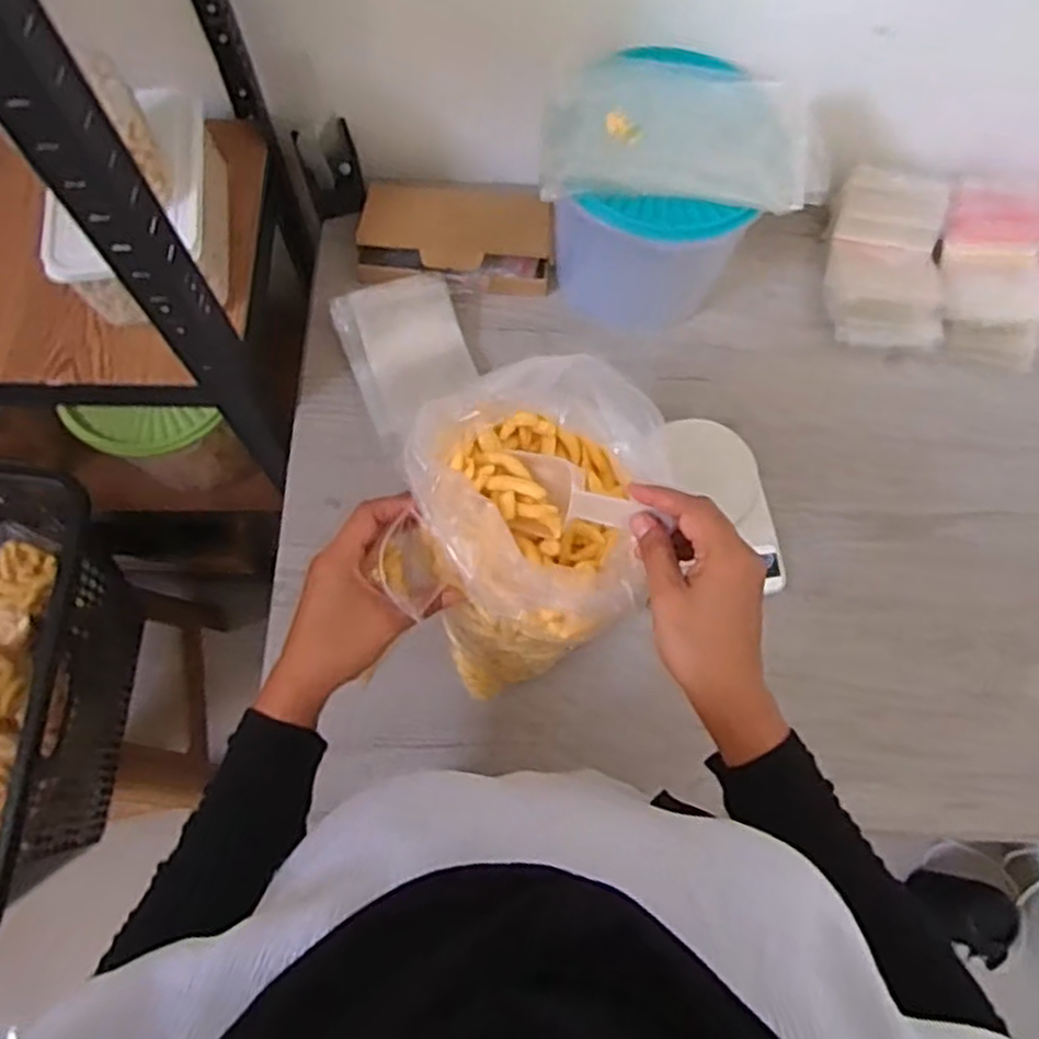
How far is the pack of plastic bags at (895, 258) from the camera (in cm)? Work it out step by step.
Endpoints: (889, 169), (889, 349)
True size ≈ 19.2 cm
Size in the image = 349 - 169 = 180 px
Focal length ≈ 790 px
Distance = focal length · true size / size in the image = 790 · 19.2 / 180 = 84.3 cm
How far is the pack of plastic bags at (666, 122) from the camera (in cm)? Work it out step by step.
Endpoints: (544, 131), (823, 148)
True size ≈ 24.6 cm
Size in the image = √((823 - 544)² + (148 - 131)²) = 280 px
Distance = focal length · true size / size in the image = 790 · 24.6 / 280 = 69.4 cm
